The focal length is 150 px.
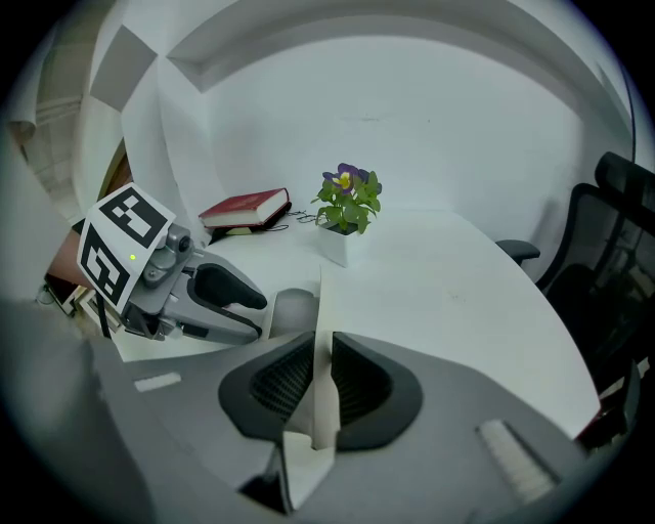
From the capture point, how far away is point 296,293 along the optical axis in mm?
225

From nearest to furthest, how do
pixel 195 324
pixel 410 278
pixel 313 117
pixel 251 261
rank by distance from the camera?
pixel 195 324, pixel 410 278, pixel 251 261, pixel 313 117

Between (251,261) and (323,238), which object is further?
(251,261)

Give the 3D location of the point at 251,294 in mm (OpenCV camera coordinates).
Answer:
(-95, 45, 182)

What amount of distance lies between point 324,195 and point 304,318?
0.179 m

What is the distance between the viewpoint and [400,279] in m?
0.219

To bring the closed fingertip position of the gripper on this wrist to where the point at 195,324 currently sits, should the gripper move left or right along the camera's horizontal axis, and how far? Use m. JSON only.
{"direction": "left", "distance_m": 0.108}

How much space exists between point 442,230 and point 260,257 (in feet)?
1.425

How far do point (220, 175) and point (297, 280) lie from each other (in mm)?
571

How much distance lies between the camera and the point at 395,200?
45.1 cm

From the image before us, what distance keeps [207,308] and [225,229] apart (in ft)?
1.332

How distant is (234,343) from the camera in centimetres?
13.5

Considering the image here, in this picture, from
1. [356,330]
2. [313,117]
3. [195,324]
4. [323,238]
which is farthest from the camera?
[313,117]

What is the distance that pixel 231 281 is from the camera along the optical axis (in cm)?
17.6

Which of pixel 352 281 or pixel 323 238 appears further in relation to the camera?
pixel 323 238

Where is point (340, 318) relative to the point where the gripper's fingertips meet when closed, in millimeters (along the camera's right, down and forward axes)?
(24, 20, 73)

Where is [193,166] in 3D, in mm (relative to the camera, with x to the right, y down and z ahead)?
(-451, -316, 383)

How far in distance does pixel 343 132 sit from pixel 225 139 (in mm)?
418

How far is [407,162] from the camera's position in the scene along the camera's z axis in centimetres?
37.8

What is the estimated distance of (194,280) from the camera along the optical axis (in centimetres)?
13.1

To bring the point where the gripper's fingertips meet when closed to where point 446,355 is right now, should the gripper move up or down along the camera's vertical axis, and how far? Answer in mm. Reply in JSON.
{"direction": "down", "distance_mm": 47}

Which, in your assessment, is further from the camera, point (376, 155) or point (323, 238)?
point (376, 155)

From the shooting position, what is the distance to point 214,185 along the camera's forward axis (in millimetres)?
479

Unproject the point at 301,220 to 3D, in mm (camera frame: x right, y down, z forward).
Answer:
(-79, -122, 479)

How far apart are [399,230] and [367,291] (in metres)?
0.207

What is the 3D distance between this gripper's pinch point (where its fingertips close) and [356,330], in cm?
7.8

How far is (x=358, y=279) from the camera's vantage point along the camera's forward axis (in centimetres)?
23.4
